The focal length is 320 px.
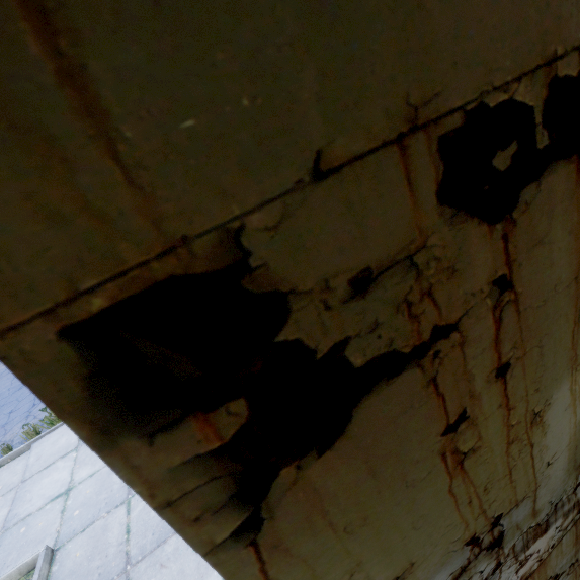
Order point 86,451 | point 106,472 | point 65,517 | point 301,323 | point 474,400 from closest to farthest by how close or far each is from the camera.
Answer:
point 301,323, point 474,400, point 65,517, point 106,472, point 86,451

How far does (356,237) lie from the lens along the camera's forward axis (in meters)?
0.48

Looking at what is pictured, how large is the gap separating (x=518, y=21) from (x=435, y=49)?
0.19 m

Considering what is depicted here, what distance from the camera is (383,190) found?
0.48m

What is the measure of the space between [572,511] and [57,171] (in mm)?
1840

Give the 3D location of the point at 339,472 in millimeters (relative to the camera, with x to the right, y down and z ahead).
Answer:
(93, 338, 591)

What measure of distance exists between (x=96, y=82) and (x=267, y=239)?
0.76 feet

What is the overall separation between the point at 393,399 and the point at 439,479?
314mm

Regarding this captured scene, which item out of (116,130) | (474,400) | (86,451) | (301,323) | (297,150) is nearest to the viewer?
(116,130)

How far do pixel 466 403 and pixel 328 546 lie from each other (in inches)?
16.3

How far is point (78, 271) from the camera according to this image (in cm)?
35

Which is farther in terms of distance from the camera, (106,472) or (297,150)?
(106,472)

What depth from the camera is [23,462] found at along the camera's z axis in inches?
249

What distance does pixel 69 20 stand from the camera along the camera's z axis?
0.30 meters

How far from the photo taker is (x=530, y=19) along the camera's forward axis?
1.71 feet

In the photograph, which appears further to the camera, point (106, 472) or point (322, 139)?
point (106, 472)

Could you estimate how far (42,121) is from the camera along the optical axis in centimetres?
31

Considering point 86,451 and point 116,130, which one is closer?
point 116,130

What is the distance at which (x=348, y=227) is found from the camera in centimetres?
47

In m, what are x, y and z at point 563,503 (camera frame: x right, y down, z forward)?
(0.99, 0.77, 1.13)

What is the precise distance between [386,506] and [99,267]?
0.71m

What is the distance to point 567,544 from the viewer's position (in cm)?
126

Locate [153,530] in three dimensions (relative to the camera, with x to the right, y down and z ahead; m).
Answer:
(-1.63, 2.89, 3.90)
